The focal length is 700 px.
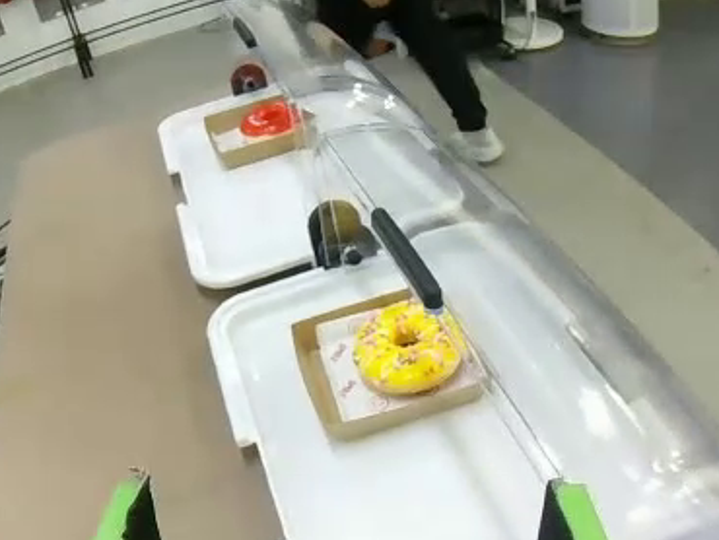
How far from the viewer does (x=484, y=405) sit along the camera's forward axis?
1.828ft

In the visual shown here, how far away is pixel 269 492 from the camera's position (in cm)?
52.7

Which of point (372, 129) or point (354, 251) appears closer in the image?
point (372, 129)

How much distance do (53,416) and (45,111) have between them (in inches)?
128.81

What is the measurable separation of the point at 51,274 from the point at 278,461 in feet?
1.43

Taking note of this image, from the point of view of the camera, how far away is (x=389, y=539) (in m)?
0.47

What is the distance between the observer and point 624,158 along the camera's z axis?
2453 mm

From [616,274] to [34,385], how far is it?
172.8cm

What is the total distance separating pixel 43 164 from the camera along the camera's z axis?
1064 mm

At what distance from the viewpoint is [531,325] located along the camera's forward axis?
0.40m

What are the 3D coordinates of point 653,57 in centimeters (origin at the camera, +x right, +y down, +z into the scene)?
(142.5, -103.1, 310.3)

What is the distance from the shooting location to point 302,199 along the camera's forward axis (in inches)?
32.76

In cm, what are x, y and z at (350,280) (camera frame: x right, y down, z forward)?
(-0.8, 1.0, 68.7)

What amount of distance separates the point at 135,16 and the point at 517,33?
89.37 inches

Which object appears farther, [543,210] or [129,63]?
[129,63]

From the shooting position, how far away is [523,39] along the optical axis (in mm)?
3194

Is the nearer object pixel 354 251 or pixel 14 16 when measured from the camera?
pixel 354 251

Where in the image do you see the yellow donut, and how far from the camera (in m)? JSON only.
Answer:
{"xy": [407, 346], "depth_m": 0.608}
